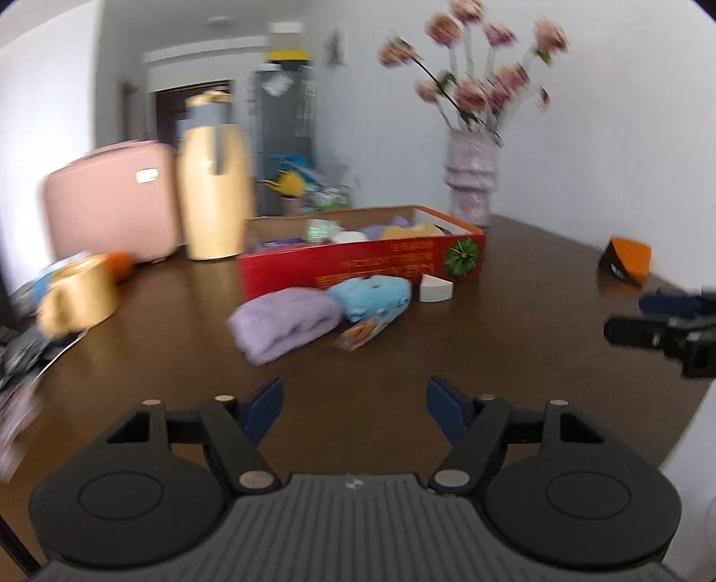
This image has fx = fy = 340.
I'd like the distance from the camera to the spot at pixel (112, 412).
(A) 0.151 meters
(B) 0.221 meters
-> B
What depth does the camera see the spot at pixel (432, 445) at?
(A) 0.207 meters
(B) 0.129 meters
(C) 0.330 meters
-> A
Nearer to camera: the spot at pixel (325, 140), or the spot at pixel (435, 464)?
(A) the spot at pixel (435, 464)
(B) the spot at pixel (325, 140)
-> A
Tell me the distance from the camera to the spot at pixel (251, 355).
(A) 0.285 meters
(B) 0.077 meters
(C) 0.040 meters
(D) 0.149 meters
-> A
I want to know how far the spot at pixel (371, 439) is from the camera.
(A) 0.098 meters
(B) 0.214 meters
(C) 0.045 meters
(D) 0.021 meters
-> B
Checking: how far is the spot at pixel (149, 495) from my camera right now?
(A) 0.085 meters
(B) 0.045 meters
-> B
